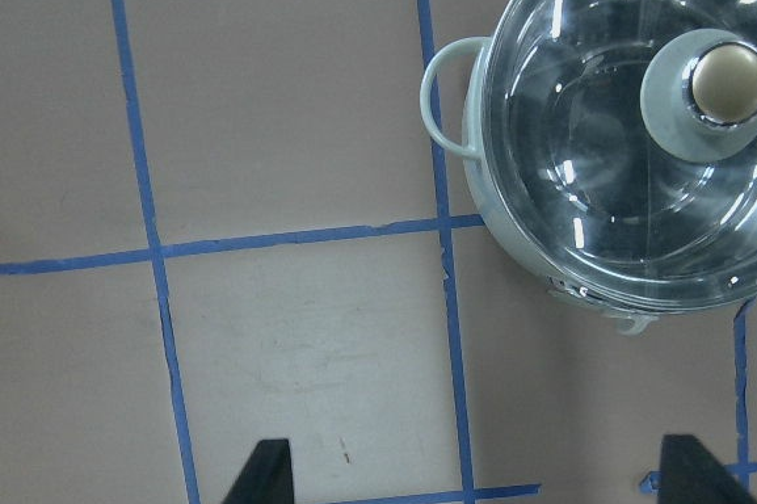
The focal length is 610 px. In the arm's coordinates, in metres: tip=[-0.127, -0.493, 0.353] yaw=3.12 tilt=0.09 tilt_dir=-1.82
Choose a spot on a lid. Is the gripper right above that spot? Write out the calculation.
Lid: pixel (660, 129)
Going straight down, the gripper lands at: (446, 299)
Gap right in the picture: about 0.113 m
Gap up in the picture: about 0.109 m
Picture right, in the arm's axes = (cos(yaw), sin(yaw)) = (cos(3.12), sin(3.12)) = (-1.000, 0.022)
Picture up, in the arm's axes = (-sin(yaw), cos(yaw)) = (-0.022, -1.000)
Move = gap right * picture right + gap up * picture up = 0.113 * (-1.000, 0.022) + 0.109 * (-0.022, -1.000) = (-0.115, -0.107) m
Goal = tip + move = (-0.127, -0.493) + (-0.115, -0.107) = (-0.242, -0.600) m
Length of the move = sqrt((-0.115)^2 + (-0.107)^2) = 0.157 m
Lined up (within 0.02 m)? 0.157 >= 0.02, so no
